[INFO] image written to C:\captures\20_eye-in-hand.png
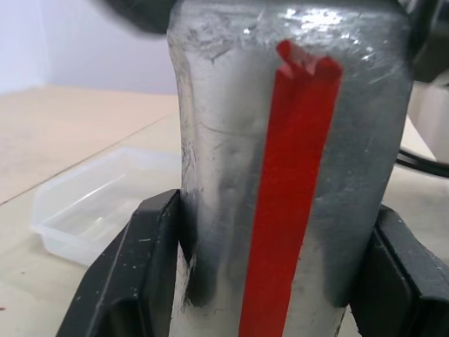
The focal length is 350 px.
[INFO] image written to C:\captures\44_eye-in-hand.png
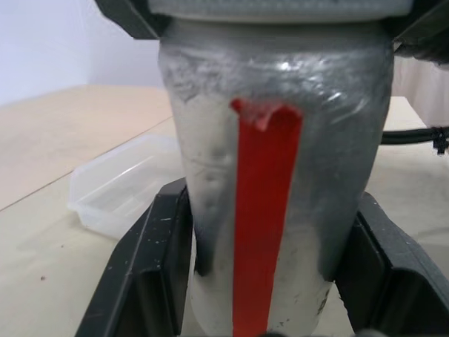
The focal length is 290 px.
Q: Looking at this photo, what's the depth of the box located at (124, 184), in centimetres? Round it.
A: 28 centimeters
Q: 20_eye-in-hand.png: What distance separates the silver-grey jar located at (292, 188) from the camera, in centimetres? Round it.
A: 6 centimeters
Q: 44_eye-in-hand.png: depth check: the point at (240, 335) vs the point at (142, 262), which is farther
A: The point at (240, 335)
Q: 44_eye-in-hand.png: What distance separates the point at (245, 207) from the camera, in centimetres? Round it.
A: 6 centimeters
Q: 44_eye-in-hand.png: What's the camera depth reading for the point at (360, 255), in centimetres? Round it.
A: 7 centimeters
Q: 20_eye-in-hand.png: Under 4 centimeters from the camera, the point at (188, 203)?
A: Nope
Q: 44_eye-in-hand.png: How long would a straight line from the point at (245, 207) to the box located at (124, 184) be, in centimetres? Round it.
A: 24 centimeters
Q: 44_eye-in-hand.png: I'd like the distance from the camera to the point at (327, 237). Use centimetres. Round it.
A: 7 centimeters
